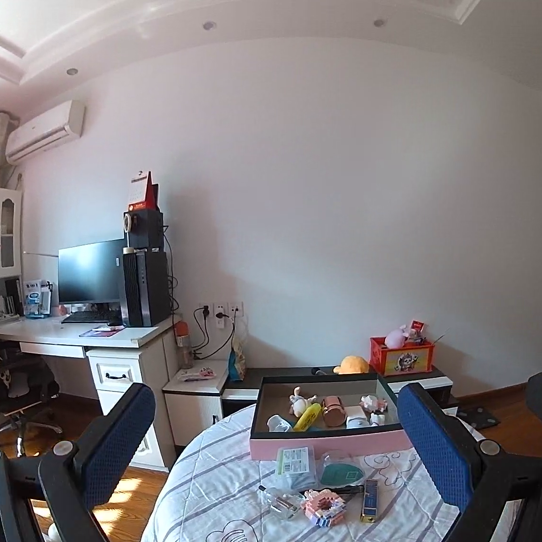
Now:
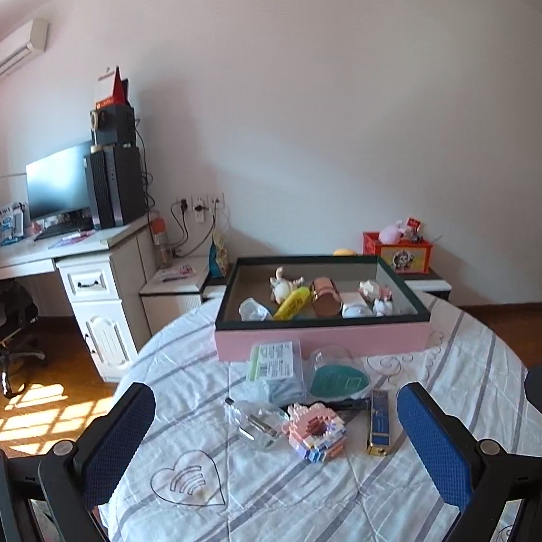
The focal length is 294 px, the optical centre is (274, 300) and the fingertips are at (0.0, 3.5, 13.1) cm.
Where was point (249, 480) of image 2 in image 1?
[278, 538]
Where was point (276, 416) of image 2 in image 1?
[296, 498]
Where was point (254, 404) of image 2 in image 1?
[280, 490]
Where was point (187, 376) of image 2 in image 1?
[228, 470]
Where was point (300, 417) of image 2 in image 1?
[313, 498]
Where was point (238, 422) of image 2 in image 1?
[270, 501]
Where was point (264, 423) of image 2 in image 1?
[287, 502]
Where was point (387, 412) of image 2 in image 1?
[376, 494]
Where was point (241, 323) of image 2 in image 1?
[269, 433]
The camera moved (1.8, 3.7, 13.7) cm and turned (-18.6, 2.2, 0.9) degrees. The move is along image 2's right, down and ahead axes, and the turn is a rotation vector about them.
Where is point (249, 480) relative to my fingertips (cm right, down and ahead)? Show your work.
In image 1: (278, 538)
Lens distortion: too large to triangulate
Estimated depth: about 21.8 cm
Right of the camera: about -2.1 cm
Down from the camera: about 15.5 cm
Offset = (right, down, depth) - fingertips = (-2.1, 15.5, 21.8) - (0.0, 3.5, 13.1) = (-2.1, 12.0, 8.7) cm
Would the fingertips close on that exact spot? no
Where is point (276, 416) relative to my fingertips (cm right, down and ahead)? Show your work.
In image 1: (296, 498)
Lens distortion: too large to triangulate
Estimated depth: about 27.3 cm
Right of the camera: about 0.2 cm
Down from the camera: about 11.4 cm
Offset = (right, down, depth) - fingertips = (0.2, 11.4, 27.3) - (0.0, 3.5, 13.1) = (0.2, 7.9, 14.2) cm
Would the fingertips close on that exact spot? no
